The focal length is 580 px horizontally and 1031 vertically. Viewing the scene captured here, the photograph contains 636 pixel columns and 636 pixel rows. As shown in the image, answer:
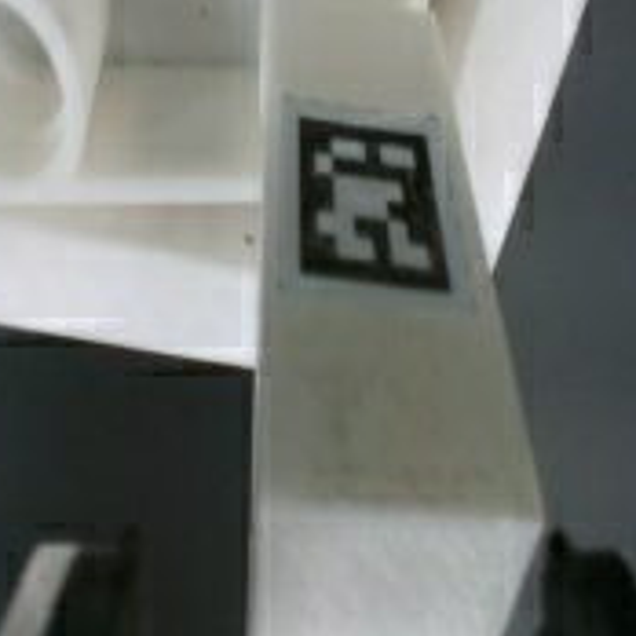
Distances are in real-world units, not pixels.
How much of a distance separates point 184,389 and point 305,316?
0.14 m

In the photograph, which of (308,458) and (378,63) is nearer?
(308,458)

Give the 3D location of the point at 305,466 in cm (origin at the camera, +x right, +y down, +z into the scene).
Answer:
(-0.1, 0.9, 6.3)

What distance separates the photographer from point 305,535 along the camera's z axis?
6.3 cm

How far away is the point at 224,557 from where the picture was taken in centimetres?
24.9

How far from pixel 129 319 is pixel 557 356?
144 mm

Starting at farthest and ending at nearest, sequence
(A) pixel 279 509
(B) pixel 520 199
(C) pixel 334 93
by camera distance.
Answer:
1. (B) pixel 520 199
2. (C) pixel 334 93
3. (A) pixel 279 509

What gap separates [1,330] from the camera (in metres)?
0.19

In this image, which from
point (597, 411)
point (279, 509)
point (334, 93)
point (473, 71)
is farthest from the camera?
point (597, 411)

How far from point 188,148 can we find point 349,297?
0.08 metres

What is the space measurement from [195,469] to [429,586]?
0.547 feet

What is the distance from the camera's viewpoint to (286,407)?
0.07 m

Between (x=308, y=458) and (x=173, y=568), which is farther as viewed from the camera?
(x=173, y=568)

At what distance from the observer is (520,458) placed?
0.07 meters

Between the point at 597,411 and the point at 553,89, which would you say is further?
the point at 597,411

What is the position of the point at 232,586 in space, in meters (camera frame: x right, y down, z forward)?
(-0.038, 0.068, 0.260)

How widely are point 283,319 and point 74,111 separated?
0.253ft

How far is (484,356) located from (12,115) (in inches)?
4.58

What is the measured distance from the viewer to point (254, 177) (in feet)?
0.46

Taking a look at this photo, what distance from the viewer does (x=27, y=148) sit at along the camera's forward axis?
0.437 ft

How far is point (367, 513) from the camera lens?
0.204ft

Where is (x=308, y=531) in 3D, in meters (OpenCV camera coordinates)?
(-0.001, 0.013, 0.063)

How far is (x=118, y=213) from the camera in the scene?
0.14m
